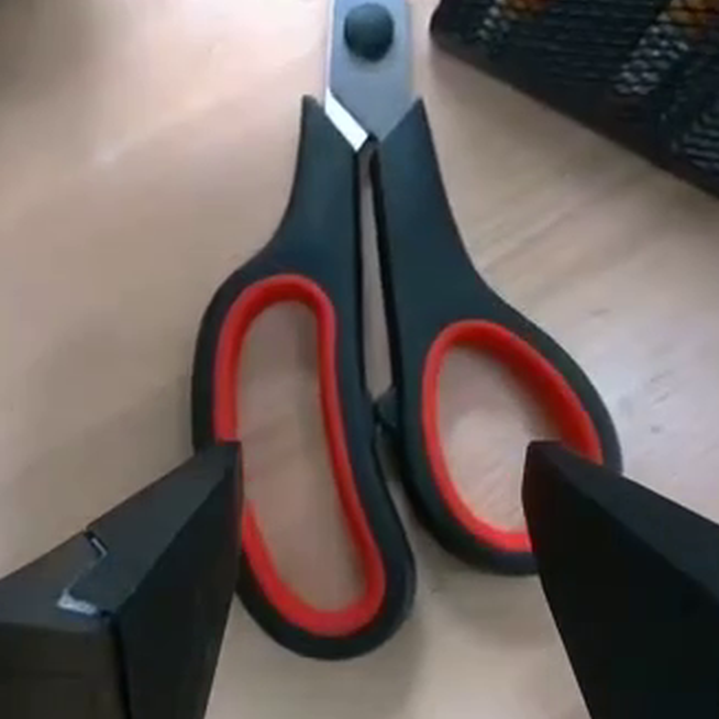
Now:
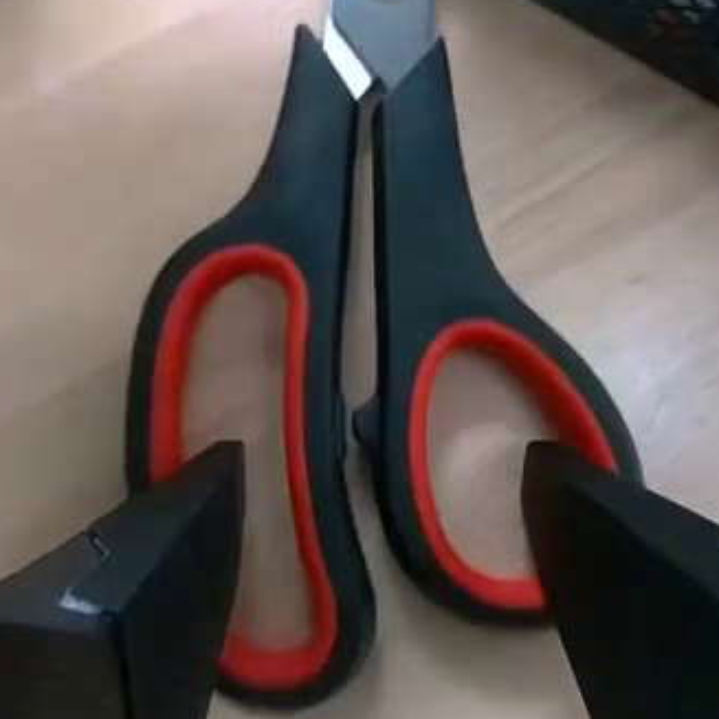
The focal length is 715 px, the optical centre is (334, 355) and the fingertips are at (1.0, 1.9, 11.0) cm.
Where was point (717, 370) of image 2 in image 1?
[668, 387]
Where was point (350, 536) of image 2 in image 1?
[389, 506]
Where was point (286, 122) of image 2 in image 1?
[301, 176]
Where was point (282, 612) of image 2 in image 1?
[336, 573]
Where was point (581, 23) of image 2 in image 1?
[548, 102]
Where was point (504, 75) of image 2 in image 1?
[486, 144]
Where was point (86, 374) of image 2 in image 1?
[152, 391]
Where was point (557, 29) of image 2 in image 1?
[528, 108]
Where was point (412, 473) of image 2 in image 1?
[430, 455]
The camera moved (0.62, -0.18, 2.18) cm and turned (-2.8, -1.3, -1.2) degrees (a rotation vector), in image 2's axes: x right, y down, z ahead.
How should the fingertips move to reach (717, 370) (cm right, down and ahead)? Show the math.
Same point in image 1: (668, 387)
Lens distortion: small
Without the rotation = (668, 387) rotated by (2.8, 1.3, 1.2) degrees = (687, 359)
Shift in x = 687 − 717 = -30 px
Pixels from centre = 687 − 334 = 353 px
Depth = (focal length × move right − pixels from centre × move ahead) ÷ shift = (715 × 0.62 − 353 × 2.18) ÷ (-30) = (443.3 − 769.54) ÷ (-30) = -326.24 ÷ (-30) = 10.9 cm
Right of the camera = (x − centre x) × depth ÷ focal length = (717 − 334) × 10.9 ÷ 715 = 5.8 cm
Down from the camera = (y − centre y) × depth ÷ focal length = (370 − 355) × 10.9 ÷ 715 = 0.2 cm
Offset = (right, down, depth) − fingertips = (5.8, 0.2, 10.9) − (1.0, 1.9, 11.0) = (4.8, -1.7, -0.1) cm
Between the fingers? maybe
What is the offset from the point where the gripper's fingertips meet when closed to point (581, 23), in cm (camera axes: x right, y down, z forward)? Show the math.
Same point in image 1: (548, 102)
Lens distortion: small
Without the rotation = (548, 102) rotated by (2.8, 1.3, 1.2) degrees = (576, 65)
Shift in y = 65 − 23 = 42 px
Pixels from centre = 65 − 355 = -290 px
Depth = (focal length × move down − pixels from centre × move ahead) ÷ shift = (715 × (-0.18) − (-290) × 2.18) ÷ 42 = (-128.7 − (-632.2)) ÷ 42 = 503.5 ÷ 42 = 12.0 cm
Right of the camera = (x − centre x) × depth ÷ focal length = (581 − 334) × 12.0 ÷ 715 = 4.1 cm
Down from the camera = (y − centre y) × depth ÷ focal length = (23 − 355) × 12.0 ÷ 715 = -5.6 cm
Offset = (right, down, depth) − fingertips = (4.1, -5.6, 12.0) − (1.0, 1.9, 11.0) = (3.1, -7.5, 1.0) cm
Between the fingers? no
